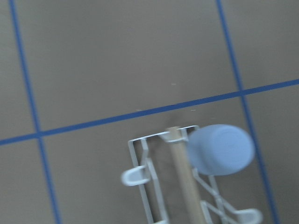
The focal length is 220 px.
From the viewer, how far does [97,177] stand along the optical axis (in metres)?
0.415

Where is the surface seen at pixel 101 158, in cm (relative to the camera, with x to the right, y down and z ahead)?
(-9.3, 8.8, 41.7)

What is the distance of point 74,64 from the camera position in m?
0.427

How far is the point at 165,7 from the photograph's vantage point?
43.1 cm

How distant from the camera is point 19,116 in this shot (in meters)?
0.422

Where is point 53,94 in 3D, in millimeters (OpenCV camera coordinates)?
(-187, -36, 424)

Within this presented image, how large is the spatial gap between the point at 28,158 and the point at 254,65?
474 millimetres

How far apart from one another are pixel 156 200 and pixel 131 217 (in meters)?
0.058

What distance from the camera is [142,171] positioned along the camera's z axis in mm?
259

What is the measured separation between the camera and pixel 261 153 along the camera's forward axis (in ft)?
1.363

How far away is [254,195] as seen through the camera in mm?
411

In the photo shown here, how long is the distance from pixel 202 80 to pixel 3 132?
40.1cm

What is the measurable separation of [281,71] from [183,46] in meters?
0.197

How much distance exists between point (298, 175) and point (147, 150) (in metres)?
0.291

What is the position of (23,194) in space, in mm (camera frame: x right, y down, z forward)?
(-241, 156, 415)

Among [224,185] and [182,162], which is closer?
[182,162]

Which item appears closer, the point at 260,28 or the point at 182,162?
the point at 182,162

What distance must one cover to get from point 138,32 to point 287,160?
0.381m

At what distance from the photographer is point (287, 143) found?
416mm

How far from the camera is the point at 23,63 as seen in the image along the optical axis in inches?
16.83

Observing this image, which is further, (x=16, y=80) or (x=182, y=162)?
(x=16, y=80)
